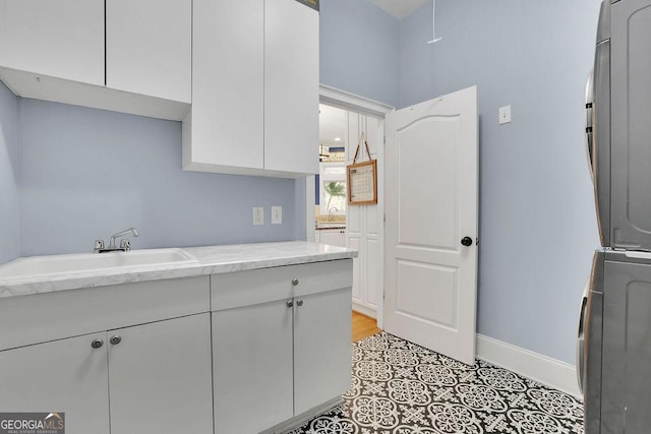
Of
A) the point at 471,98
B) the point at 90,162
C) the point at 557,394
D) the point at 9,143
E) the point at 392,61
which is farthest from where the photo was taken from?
the point at 392,61

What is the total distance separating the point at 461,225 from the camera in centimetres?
235

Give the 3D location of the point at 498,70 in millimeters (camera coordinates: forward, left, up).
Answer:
(2305, -1284, 1085)

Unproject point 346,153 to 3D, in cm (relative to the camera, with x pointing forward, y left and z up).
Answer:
(377, -25, 76)

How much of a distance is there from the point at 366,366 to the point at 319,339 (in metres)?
0.83

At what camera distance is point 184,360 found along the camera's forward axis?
48.9 inches

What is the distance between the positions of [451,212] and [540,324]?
95 cm

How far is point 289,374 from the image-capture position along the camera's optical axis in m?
1.53

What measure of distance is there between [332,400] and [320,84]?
2.16 metres

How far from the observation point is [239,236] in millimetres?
2051

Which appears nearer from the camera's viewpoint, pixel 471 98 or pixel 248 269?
pixel 248 269

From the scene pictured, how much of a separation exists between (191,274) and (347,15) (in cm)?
243

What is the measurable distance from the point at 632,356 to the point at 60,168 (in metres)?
2.30

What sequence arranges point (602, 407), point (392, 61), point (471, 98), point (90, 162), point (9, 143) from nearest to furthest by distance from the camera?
point (602, 407)
point (9, 143)
point (90, 162)
point (471, 98)
point (392, 61)

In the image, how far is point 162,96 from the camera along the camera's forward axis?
1.46m

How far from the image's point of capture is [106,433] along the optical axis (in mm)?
1096

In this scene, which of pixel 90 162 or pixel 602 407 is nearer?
pixel 602 407

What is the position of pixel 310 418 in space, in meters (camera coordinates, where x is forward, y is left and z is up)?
(1.68, 0.08, -1.09)

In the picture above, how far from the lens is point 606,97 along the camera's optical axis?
35.1 inches

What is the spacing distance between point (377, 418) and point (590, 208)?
174 cm

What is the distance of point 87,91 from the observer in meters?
1.38

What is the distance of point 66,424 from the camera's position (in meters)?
1.04

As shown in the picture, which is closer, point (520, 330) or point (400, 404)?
point (400, 404)
